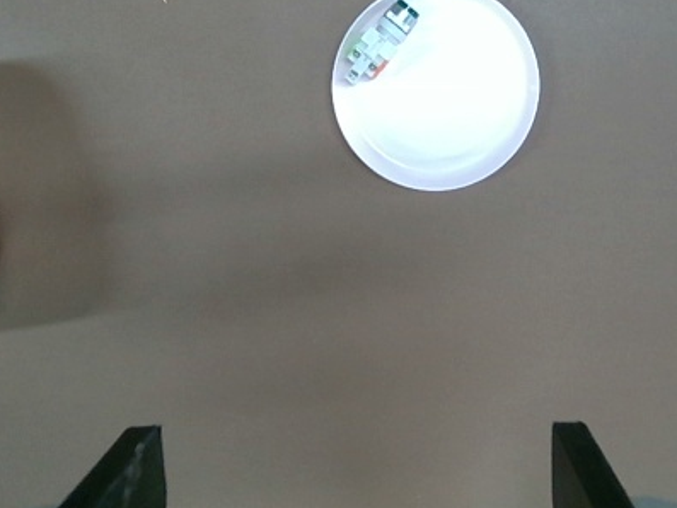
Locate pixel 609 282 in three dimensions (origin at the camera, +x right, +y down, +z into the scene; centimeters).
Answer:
(26.1, 2.8, 61.7)

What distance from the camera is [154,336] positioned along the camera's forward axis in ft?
2.26

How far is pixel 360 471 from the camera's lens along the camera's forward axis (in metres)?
0.71

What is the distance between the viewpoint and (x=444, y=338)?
653 mm

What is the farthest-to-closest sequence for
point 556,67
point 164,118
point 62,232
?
point 62,232 → point 164,118 → point 556,67

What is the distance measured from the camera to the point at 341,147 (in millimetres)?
612

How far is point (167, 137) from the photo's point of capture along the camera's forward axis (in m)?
0.63

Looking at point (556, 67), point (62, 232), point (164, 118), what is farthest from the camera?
point (62, 232)

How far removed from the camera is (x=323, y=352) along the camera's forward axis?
0.67m

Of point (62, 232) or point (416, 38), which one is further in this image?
point (62, 232)

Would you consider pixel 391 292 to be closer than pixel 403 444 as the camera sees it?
Yes

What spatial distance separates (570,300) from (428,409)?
18.0cm

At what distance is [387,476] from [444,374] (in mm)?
130

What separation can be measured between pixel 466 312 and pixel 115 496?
53.7 cm

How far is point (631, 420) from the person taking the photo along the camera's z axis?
65.5cm

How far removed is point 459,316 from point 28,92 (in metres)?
0.46

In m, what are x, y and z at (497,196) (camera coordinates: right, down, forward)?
(0.149, -0.053, 0.606)

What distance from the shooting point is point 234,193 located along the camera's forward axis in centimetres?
63.7

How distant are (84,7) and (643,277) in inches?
22.77

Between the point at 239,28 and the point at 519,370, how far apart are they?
1.388 ft

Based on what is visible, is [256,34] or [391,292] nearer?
[256,34]

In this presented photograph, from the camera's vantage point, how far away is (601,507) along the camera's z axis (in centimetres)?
11.5

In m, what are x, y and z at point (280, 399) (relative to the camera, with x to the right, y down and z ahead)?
(-0.057, 0.147, 0.694)
